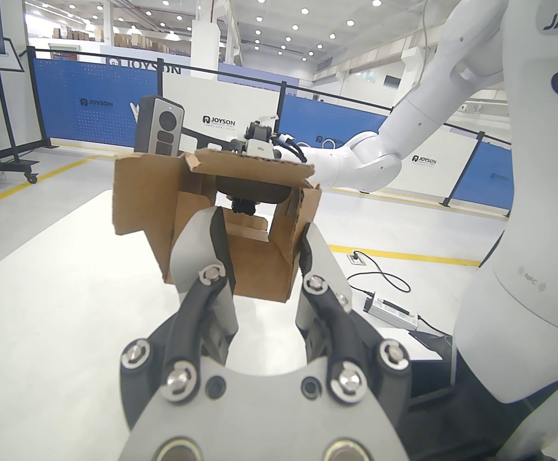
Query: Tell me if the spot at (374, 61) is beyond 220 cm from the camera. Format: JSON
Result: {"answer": true}
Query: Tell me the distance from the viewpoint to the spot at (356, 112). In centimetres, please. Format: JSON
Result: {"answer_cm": 287.9}
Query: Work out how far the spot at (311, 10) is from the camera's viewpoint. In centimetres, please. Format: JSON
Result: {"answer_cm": 455.8}
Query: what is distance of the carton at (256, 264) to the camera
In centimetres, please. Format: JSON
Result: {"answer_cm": 14.3}
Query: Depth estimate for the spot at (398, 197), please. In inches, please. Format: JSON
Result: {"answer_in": 143.2}
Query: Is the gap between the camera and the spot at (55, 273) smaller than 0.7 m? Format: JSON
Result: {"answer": true}
